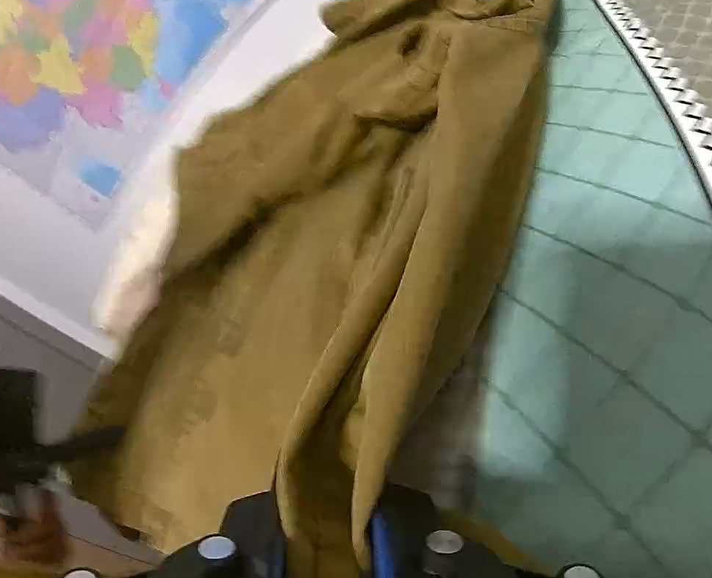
**distance the wall map near column 81, row 20 and the surface at column 74, row 413
I need it in inches. Reply in plain English.**
The estimated distance from the surface at column 74, row 413 to the wall map near column 81, row 20 is 56.0 inches.

**Which is the more faraway one, the wall map near column 81, row 20 or the surface at column 10, row 93? Reply in plain English.**
Of the wall map near column 81, row 20 and the surface at column 10, row 93, the one with the larger depth is the surface at column 10, row 93.

**Taking 98 inches as the threshold, is the surface at column 77, row 399 beyond it from the camera?**
No

**the camera and the surface at column 50, row 206 more than 60 inches apart?**
No

**What's the spatial distance between the surface at column 99, row 267 and the surface at column 70, row 215, in inches? Reply in plain English.**
The actual distance between the surface at column 99, row 267 and the surface at column 70, row 215 is close to 8.7 inches.

